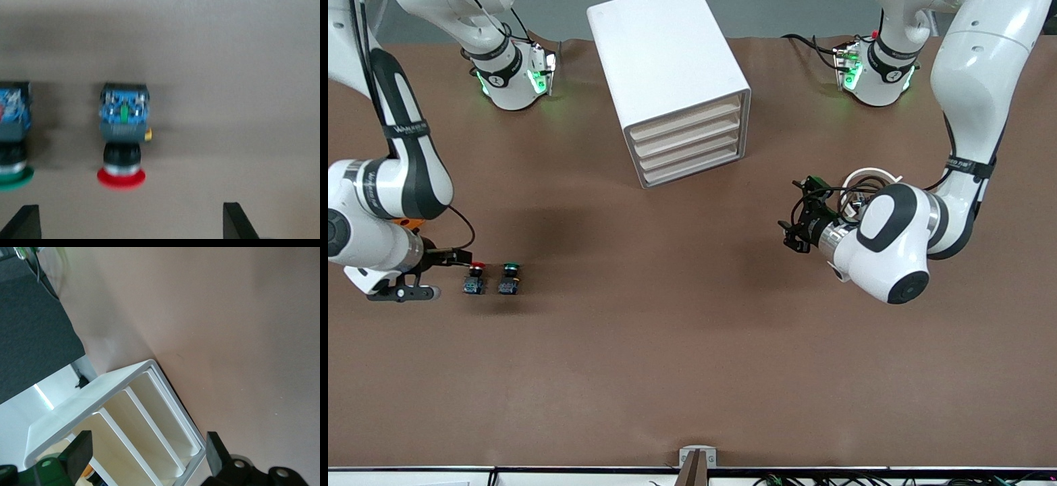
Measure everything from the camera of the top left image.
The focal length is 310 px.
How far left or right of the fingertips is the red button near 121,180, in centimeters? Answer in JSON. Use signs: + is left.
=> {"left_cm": 1.2}
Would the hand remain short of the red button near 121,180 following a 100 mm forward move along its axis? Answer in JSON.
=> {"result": false}
